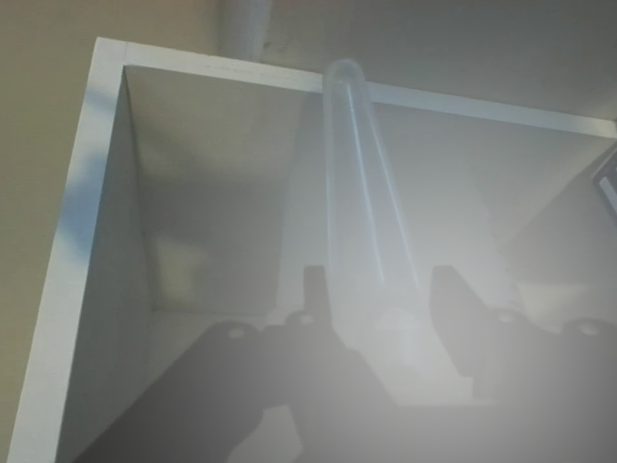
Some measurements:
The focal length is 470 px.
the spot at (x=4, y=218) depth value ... 51.8 centimetres
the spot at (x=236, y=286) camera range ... 45.3 centimetres
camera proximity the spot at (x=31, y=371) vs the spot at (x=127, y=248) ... the spot at (x=31, y=371)
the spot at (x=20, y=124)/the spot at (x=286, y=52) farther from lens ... the spot at (x=20, y=124)
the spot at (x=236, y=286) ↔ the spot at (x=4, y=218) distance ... 28.6 centimetres
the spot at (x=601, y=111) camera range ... 27.0 centimetres
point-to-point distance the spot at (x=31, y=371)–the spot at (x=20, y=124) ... 51.6 centimetres
